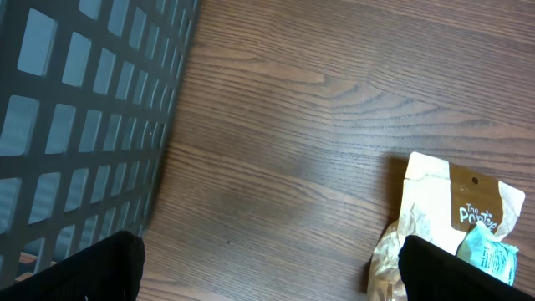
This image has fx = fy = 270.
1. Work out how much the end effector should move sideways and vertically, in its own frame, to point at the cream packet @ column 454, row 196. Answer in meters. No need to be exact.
right 0.18 meters and down 0.08 meters
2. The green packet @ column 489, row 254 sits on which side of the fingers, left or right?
right
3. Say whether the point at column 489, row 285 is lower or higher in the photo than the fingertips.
lower
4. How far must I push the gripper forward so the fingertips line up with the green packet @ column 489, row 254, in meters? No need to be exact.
0.10 meters
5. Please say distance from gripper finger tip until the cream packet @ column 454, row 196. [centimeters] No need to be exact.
24 centimeters
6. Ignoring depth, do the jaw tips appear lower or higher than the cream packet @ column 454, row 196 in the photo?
lower
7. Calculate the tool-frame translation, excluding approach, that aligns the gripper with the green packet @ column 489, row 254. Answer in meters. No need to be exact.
right 0.19 meters and down 0.11 meters
